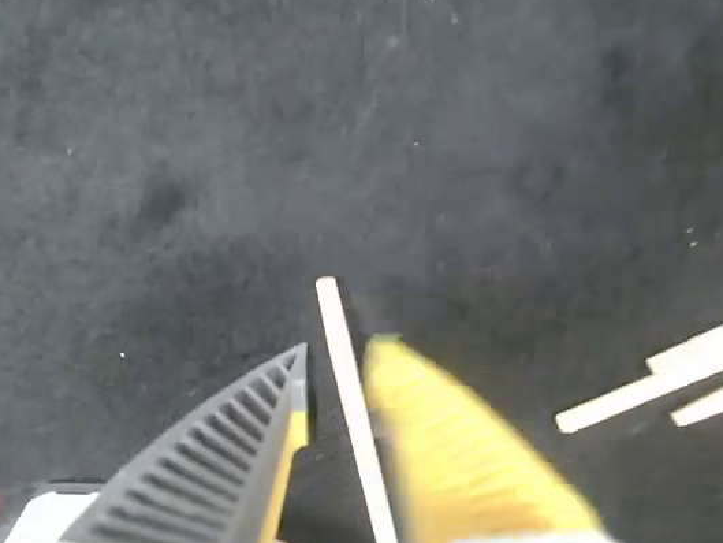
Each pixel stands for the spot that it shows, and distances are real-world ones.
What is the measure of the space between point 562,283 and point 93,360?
4.85 inches

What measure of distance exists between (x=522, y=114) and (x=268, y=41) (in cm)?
5.7

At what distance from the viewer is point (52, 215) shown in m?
0.146

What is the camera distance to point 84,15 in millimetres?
127

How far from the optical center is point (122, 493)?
87mm

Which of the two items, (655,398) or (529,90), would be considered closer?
(529,90)

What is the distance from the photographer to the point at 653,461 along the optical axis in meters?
0.183

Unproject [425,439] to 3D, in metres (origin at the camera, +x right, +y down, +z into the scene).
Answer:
(0.011, 0.028, 0.106)

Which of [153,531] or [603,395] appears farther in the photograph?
[603,395]

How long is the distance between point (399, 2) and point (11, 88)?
8.5 cm

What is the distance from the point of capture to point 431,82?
0.438 feet

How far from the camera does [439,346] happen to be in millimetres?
164

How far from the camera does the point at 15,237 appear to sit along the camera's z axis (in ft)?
0.487

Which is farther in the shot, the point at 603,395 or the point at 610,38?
the point at 603,395

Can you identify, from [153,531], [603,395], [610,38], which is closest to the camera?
[153,531]

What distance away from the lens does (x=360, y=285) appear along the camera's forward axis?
0.155m

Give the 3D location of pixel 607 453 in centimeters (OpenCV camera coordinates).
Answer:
(7.0, 5.2, 18.1)

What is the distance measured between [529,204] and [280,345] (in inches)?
2.83

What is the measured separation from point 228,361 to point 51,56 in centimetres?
8.3

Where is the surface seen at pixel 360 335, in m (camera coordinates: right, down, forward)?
(0.000, 0.017, 0.162)

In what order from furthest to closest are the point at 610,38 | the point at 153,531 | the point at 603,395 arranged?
the point at 603,395
the point at 610,38
the point at 153,531

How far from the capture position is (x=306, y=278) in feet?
0.506

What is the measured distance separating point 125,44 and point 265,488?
0.309 feet
